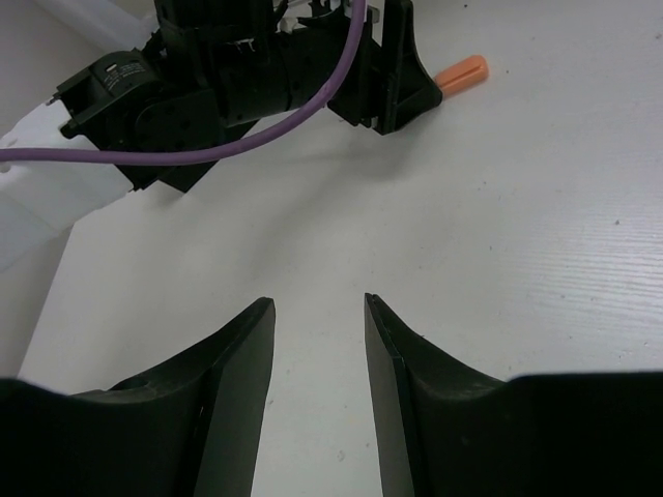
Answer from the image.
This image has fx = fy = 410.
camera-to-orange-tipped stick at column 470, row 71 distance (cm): 37.3
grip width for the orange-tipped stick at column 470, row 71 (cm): 2.5
